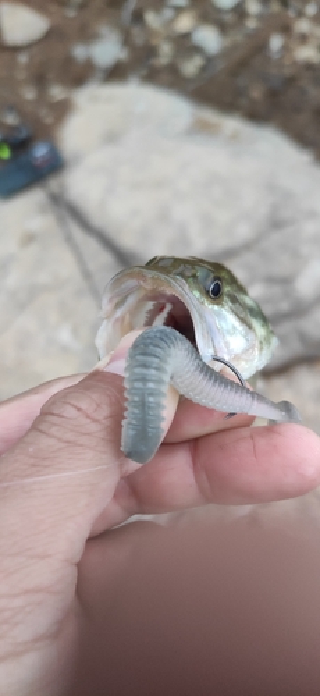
Input: How far from the camera would you say the ribbed lure body is? Roughly is fine.
Output: 18 cm
